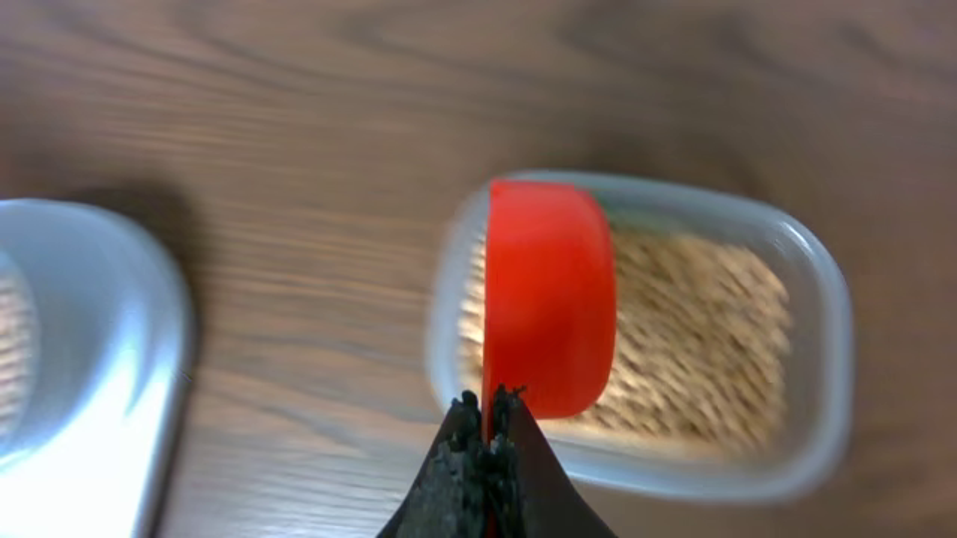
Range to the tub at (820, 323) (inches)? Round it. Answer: 8 in.
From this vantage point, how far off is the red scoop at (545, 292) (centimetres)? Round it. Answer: 11 cm.
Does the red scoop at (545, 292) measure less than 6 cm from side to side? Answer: Yes.
